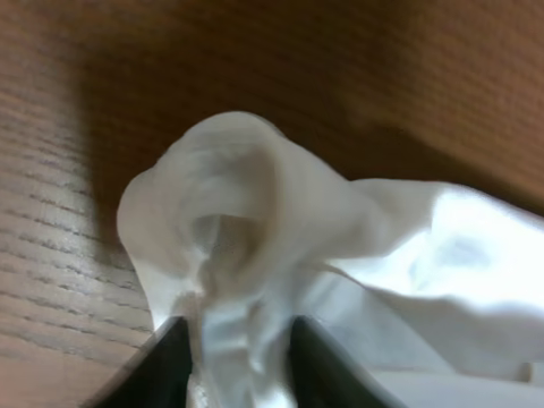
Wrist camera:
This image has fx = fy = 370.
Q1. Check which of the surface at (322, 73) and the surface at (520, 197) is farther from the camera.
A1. The surface at (520, 197)

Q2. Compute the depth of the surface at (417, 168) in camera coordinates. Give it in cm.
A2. 11.9 cm

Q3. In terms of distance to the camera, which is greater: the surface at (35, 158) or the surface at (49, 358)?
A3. The surface at (49, 358)

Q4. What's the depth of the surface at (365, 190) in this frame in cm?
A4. 11.4 cm

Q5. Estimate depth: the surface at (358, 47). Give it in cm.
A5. 10.2 cm

